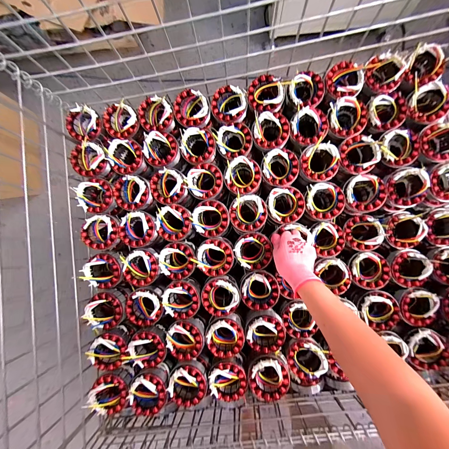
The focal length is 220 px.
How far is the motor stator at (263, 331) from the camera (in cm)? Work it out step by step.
Opposite edges: (267, 309), (267, 353)
Actual size ≈ 9.9 cm
Apparent size = 353 - 309 = 44 px
Depth = focal length * actual size / apparent size = 220 * 9.9 / 44 = 49.5 cm
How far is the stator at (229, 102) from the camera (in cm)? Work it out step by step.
Opposite edges: (229, 85), (229, 125)
Actual size ≈ 9.9 cm
Apparent size = 125 - 85 = 40 px
Depth = focal length * actual size / apparent size = 220 * 9.9 / 40 = 54.5 cm
